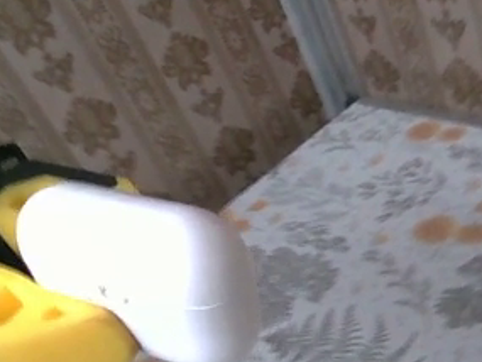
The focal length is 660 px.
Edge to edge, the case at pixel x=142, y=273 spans 2.9 centimetres.
